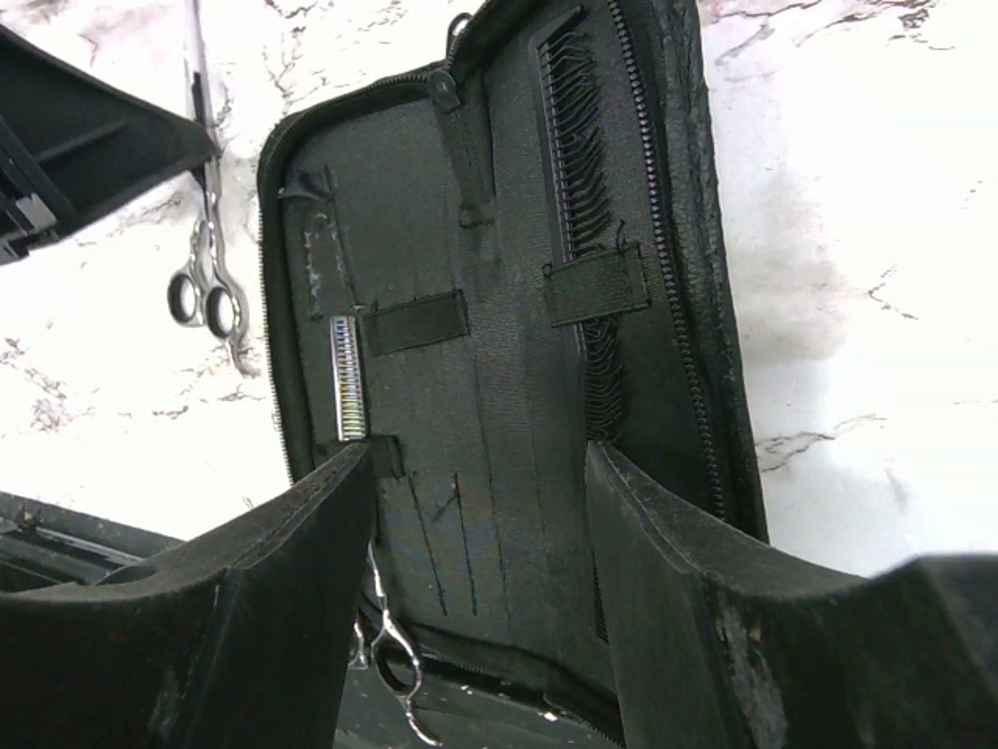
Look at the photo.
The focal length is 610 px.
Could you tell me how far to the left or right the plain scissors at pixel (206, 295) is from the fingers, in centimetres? left 13.1 centimetres
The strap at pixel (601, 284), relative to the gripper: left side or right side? right
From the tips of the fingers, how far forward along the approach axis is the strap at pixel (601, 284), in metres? 0.047 metres
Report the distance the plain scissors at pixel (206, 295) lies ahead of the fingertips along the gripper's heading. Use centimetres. 13.2 centimetres
